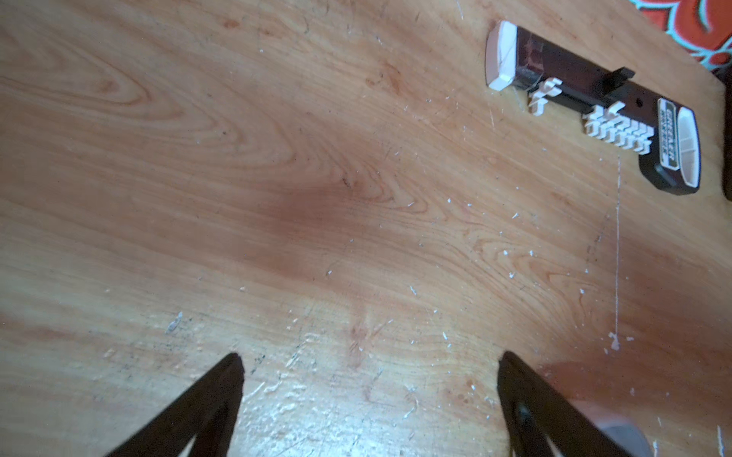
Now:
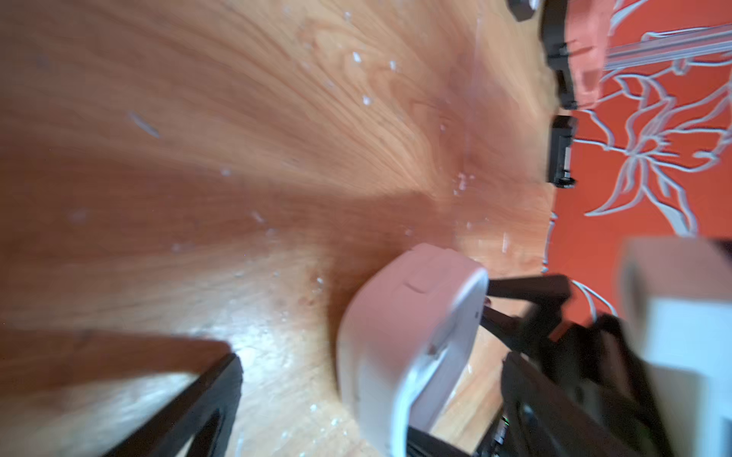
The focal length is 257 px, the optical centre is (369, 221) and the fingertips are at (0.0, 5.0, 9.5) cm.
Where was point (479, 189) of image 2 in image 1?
[643, 353]
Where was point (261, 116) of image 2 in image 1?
[452, 286]
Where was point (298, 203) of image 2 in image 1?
[464, 332]
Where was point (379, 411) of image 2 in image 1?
out of view
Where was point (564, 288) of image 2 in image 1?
out of view
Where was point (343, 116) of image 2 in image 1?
[495, 285]
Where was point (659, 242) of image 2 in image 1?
out of view
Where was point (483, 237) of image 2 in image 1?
[664, 416]
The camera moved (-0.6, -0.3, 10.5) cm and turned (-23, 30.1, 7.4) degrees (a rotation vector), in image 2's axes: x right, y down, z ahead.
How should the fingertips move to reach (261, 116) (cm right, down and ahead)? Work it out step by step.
In image 1: (452, 286)
Lens distortion: small, but non-square pixels can throw off triangulation
Depth by eye ≈ 8.9 cm
Right of the camera ≈ -3.8 cm
Down from the camera ≈ -3.4 cm
From the fingertips = (right, down, depth) − fingertips = (-3.8, -3.4, 8.9) − (0.0, 5.0, 9.5) = (-3.8, -8.4, -0.6) cm
Is that point where the fingertips would close? no
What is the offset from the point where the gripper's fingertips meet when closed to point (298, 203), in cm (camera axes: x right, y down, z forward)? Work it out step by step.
In image 1: (464, 332)
Lens distortion: small
With the camera's turn undone = (464, 332) rotated by (23, -30.1, -7.4) degrees = (327, 215)
Disparity in x = 327 − 298 = 29 px
Pixels from centre = 327 − 369 = -42 px
Depth = (focal length × move right − pixels from centre × move ahead) ÷ disparity = (257 × (-0.6) − (-42) × 10.5) ÷ 29 = (-154.2 − (-441)) ÷ 29 = 286.8 ÷ 29 = 9.9 cm
Right of the camera = (x − centre x) × depth ÷ focal length = (298 − 369) × 9.9 ÷ 257 = -2.7 cm
Down from the camera = (y − centre y) × depth ÷ focal length = (203 − 221) × 9.9 ÷ 257 = -0.7 cm
From the fingertips = (right, down, depth) − fingertips = (-2.7, -0.7, 9.9) − (0.0, 5.0, 9.5) = (-2.7, -5.7, 0.4) cm
Is that point where the fingertips would close? no
